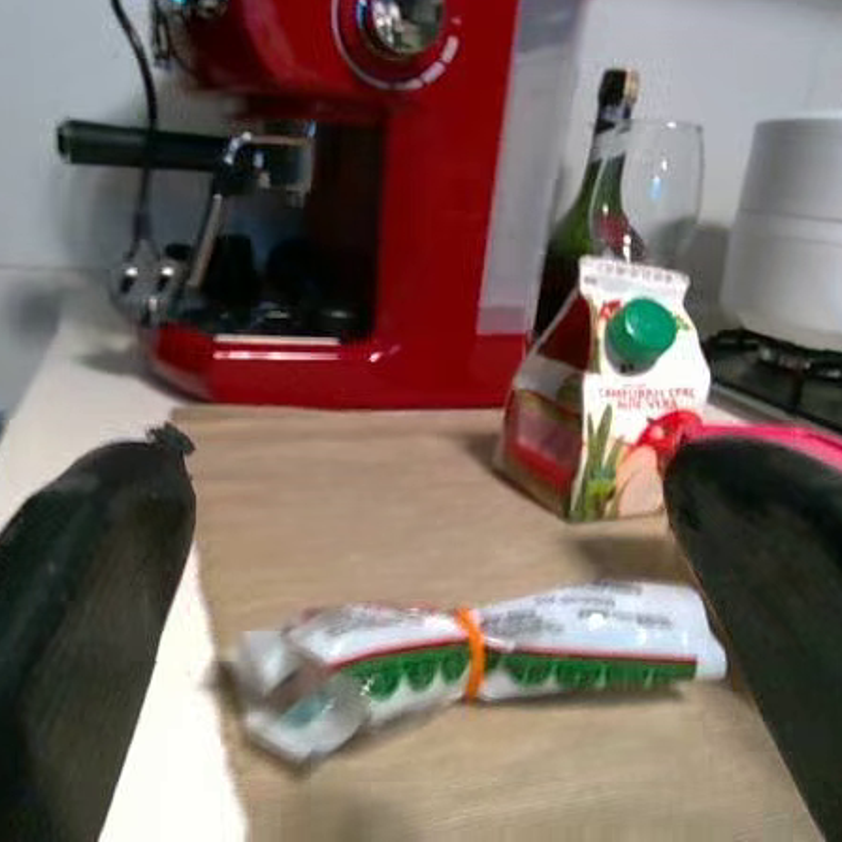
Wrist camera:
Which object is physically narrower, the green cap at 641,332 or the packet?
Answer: The green cap
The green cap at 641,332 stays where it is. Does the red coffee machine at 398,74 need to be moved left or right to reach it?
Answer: Right
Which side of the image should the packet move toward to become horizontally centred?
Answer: Left
